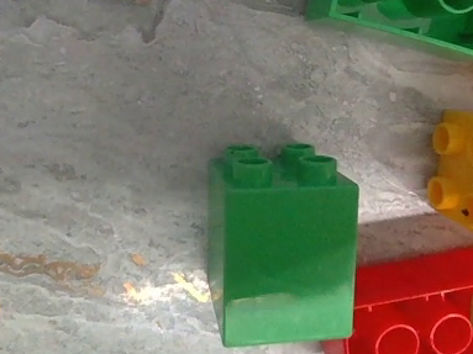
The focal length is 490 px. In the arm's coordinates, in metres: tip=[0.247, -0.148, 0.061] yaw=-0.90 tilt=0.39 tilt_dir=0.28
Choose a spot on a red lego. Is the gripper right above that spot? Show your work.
Red lego: at (411, 348)
Where the gripper would land: (220, 266)
Error right in the image ~ 0.055 m
Error up in the image ~ -0.032 m
Image right, in the arm's axes = (cos(yaw), sin(yaw)) = (cos(-0.90), sin(-0.90)) = (0.622, -0.783)
Image up, in the arm's axes = (-sin(yaw), cos(yaw)) = (0.783, 0.622)
Move = error right * image right + error up * image up = 0.055 * (0.622, -0.783) + (-0.032) * (0.783, 0.622) = (0.009, -0.063) m
Target = tip + move = (0.247, -0.148) + (0.009, -0.063) = (0.256, -0.211) m
Length of the move = sqrt(0.009**2 + (-0.063)**2) = 0.064 m
Lined up (within 0.02 m)? 0.064 >= 0.02, so no
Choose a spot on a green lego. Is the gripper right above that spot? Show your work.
Green lego: at (283, 222)
Where the gripper would land: (220, 266)
Error right in the image ~ 0.015 m
Error up in the image ~ 0.010 m
Image right, in the arm's axes = (cos(yaw), sin(yaw)) = (cos(-0.90), sin(-0.90)) = (0.622, -0.783)
Image up, in the arm's axes = (-sin(yaw), cos(yaw)) = (0.783, 0.622)
Move = error right * image right + error up * image up = 0.015 * (0.622, -0.783) + 0.010 * (0.783, 0.622) = (0.017, -0.006) m
Target = tip + move = (0.247, -0.148) + (0.017, -0.006) = (0.264, -0.154) m
Length of the move = sqrt(0.017**2 + (-0.006)**2) = 0.018 m
Lined up (within 0.02 m)? 0.018 < 0.02, so yes
